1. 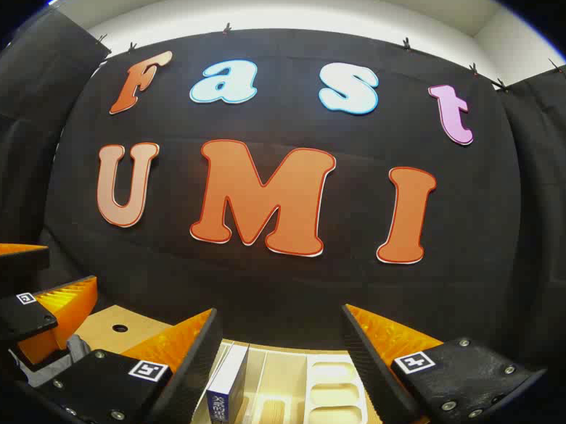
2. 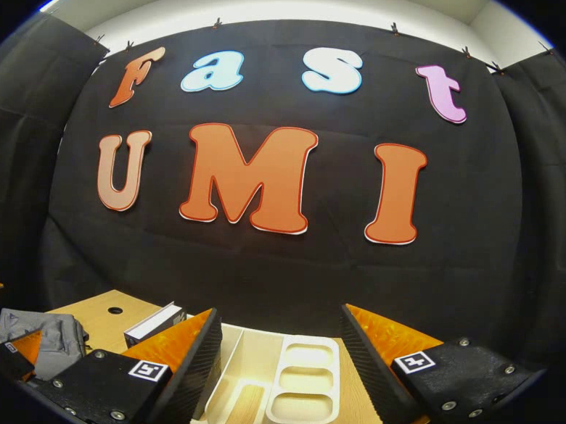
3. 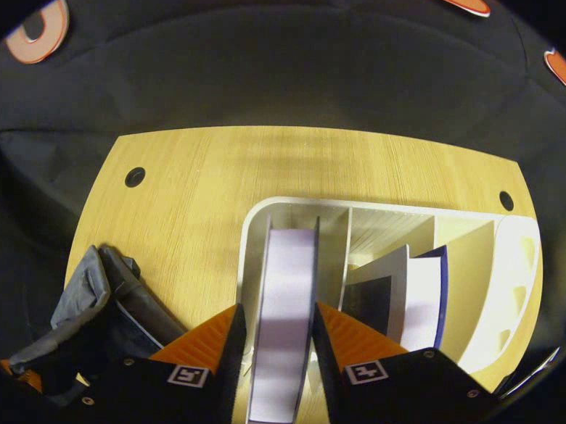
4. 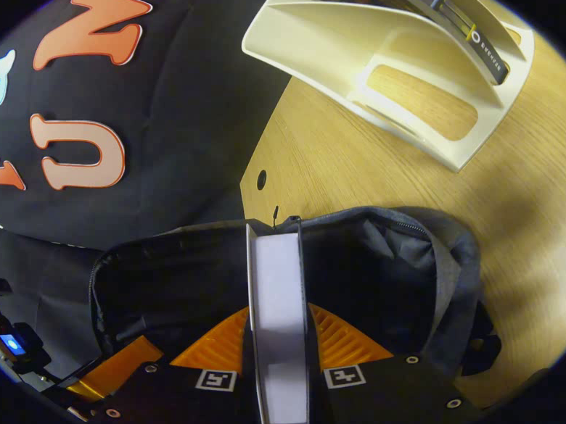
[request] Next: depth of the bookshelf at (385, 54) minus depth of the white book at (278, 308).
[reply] ~11.1 centimeters
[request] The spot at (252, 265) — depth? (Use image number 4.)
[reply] ~13.3 centimeters
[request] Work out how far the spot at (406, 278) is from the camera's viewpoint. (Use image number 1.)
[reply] ~56.0 centimeters
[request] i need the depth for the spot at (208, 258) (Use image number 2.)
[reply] ~61.2 centimeters
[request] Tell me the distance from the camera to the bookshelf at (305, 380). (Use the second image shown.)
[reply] ~25.8 centimeters
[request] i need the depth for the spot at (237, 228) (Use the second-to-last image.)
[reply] ~36.3 centimeters
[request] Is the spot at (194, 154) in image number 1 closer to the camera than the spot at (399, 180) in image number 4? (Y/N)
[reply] N
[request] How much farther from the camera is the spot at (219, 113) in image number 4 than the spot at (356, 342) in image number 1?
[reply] 41.2 centimeters
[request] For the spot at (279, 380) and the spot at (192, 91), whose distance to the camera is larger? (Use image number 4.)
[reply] the spot at (192, 91)
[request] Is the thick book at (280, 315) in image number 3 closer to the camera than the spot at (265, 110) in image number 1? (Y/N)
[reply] Y
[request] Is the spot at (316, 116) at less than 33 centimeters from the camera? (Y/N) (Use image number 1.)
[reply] N
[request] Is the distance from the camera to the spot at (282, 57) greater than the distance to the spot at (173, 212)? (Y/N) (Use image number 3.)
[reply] N
